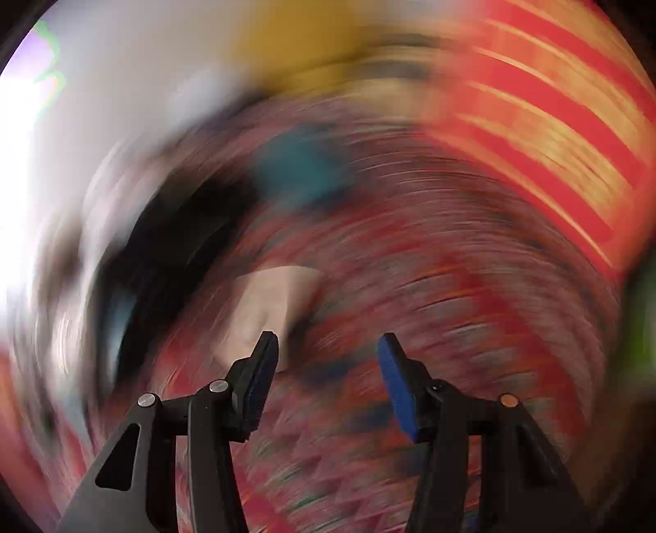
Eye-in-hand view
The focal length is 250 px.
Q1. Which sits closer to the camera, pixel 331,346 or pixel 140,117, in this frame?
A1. pixel 331,346

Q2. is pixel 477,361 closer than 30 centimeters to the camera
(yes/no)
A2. Yes

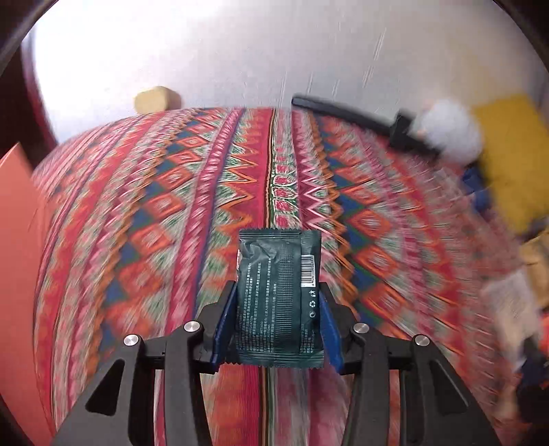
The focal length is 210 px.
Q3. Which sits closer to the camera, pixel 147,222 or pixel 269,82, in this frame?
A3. pixel 147,222

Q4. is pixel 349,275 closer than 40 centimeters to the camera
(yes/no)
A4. Yes

